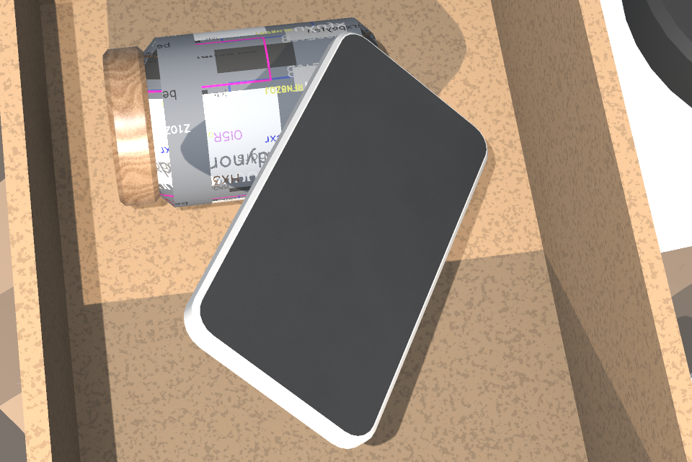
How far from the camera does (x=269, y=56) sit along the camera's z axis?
0.58 meters

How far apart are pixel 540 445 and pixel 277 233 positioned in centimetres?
14.9

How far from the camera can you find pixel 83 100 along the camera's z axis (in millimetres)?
639

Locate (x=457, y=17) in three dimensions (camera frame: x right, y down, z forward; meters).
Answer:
(0.046, -0.089, 0.664)

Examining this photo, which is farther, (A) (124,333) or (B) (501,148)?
(B) (501,148)

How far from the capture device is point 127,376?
0.60 metres

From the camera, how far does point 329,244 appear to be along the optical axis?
52.2 cm

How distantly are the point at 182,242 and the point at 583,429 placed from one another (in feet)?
0.55

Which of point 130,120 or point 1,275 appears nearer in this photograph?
point 130,120

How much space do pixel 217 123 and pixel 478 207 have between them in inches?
4.66

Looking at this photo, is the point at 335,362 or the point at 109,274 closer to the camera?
the point at 335,362

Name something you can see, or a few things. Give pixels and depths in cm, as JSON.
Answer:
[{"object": "phone", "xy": [340, 242], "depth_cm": 52.5}]

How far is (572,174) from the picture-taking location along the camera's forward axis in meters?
0.57

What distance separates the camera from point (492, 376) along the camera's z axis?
60.5 centimetres

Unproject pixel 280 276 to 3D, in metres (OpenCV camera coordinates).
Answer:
(-0.021, 0.014, 0.505)

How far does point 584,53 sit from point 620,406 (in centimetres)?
12.0

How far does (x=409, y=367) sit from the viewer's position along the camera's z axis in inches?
23.81

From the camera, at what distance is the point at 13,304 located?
1.995 feet
